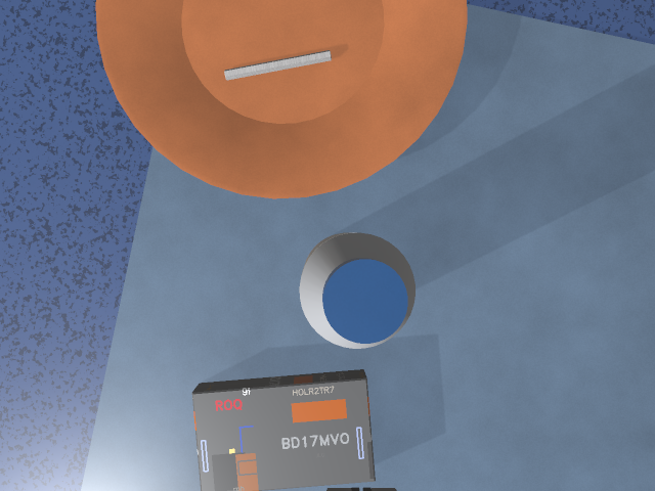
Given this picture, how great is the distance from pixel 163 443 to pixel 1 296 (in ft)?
0.407

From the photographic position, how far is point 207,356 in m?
0.327

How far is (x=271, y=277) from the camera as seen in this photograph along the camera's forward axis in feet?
1.074

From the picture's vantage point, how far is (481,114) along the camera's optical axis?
32.8 cm

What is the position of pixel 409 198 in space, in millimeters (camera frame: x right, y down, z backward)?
(46, -26, -328)

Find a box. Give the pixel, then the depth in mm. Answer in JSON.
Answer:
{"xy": [284, 432], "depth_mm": 308}

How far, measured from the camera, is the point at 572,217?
331 millimetres

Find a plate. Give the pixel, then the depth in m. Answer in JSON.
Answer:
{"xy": [287, 107], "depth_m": 0.321}

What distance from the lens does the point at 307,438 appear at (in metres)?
0.308

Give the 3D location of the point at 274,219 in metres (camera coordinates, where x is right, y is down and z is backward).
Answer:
(-0.030, -0.015, -0.327)

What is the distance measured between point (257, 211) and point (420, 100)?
0.351 ft

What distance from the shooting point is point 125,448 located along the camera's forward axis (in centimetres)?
32.7

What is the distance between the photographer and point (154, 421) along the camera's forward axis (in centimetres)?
32.8

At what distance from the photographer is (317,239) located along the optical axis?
327 millimetres

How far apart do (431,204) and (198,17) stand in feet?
0.542

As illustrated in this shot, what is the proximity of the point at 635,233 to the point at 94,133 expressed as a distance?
12.17 inches

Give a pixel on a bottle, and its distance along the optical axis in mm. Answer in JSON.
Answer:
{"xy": [356, 289], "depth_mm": 206}
